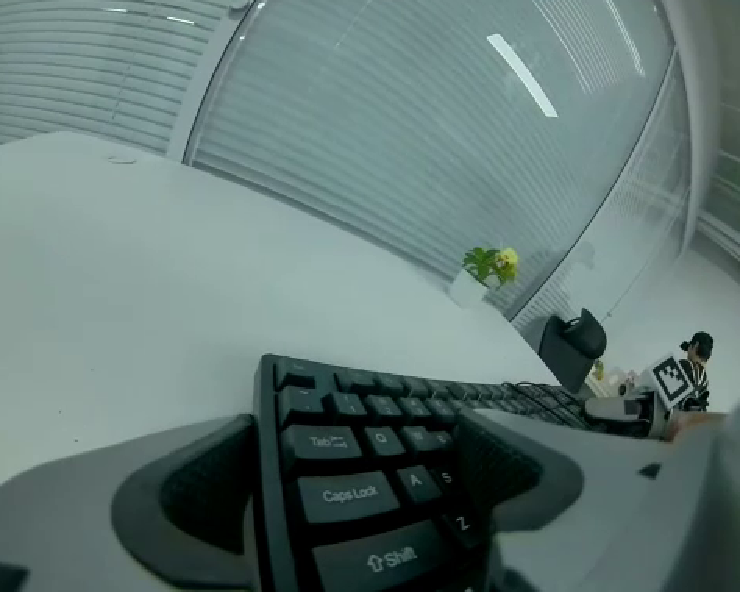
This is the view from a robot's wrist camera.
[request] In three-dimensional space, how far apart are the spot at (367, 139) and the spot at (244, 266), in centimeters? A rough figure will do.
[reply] 33 centimeters
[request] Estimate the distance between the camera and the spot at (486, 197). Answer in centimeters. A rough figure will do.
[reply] 52 centimeters
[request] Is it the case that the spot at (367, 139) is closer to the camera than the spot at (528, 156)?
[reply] yep
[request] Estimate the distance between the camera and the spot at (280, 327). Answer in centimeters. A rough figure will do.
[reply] 21 centimeters
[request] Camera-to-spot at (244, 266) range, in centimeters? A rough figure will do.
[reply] 24 centimeters
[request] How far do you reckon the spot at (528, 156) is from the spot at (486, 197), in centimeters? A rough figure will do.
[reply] 16 centimeters
